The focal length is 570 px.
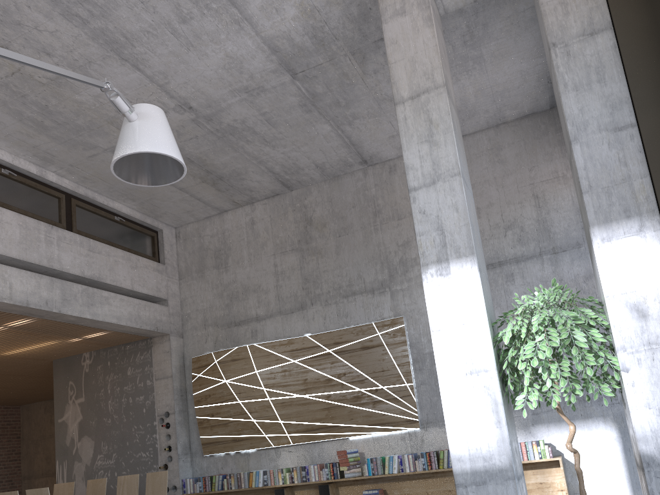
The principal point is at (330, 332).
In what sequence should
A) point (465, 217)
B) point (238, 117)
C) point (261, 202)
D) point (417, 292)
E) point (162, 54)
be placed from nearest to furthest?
point (465, 217)
point (162, 54)
point (238, 117)
point (417, 292)
point (261, 202)

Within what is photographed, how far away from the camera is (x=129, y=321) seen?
8100 millimetres

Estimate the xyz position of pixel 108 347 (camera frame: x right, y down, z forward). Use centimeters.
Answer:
(-363, 24, 927)

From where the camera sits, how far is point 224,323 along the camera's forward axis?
8.87m

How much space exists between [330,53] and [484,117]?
252 cm

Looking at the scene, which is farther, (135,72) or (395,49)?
(135,72)

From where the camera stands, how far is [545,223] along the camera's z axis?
711 cm

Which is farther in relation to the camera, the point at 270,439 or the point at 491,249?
the point at 270,439

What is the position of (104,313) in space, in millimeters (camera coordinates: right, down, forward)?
(-3064, -260, 7689)

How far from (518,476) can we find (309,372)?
4549 millimetres

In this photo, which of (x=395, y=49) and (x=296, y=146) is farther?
(x=296, y=146)

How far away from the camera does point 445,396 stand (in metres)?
3.95

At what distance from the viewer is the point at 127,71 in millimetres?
5633

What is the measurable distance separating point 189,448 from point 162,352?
157 centimetres

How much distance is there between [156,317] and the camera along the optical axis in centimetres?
866

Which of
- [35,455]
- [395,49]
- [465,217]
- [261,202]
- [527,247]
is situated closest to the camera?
[465,217]

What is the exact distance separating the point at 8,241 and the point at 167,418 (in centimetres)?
343

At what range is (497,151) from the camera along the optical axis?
7477 mm

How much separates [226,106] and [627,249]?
4.61m

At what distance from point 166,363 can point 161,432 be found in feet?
3.45

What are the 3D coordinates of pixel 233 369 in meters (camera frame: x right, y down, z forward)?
(-1.42, 0.54, 8.32)

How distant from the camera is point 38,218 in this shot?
7065 mm

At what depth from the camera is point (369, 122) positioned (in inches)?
279
